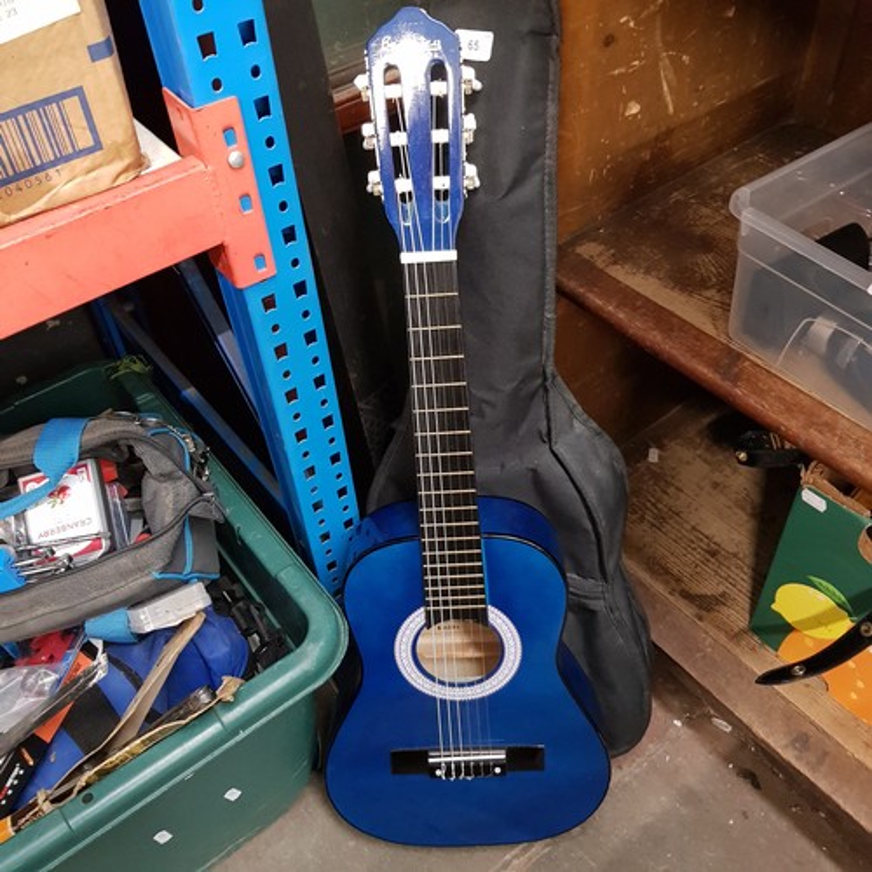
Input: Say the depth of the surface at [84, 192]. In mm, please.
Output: 1082
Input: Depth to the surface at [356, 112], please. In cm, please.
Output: 139.6
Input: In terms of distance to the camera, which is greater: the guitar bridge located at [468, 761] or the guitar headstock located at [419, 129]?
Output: guitar bridge
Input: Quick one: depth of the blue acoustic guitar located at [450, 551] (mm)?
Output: 1366
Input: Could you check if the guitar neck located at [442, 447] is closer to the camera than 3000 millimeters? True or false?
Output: True
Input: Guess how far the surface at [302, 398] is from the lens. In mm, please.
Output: 1311
